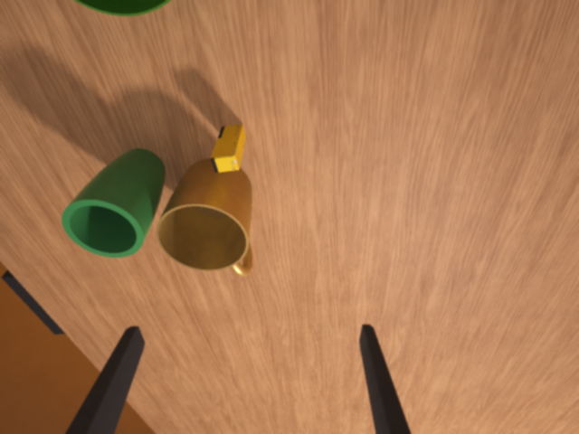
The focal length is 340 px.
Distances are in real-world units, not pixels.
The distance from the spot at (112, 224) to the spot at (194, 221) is 7.1 cm.
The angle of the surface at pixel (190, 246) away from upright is 1°.
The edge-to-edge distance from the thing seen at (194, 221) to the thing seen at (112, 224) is 0.5 cm.
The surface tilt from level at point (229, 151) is 89°.
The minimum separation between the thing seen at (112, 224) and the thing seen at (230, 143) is 5.5 cm.
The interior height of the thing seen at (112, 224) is 8.2 cm.
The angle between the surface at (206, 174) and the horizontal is 87°.
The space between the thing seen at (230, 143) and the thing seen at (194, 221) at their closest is 1.7 cm.
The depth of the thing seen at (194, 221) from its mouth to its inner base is 6.7 cm.
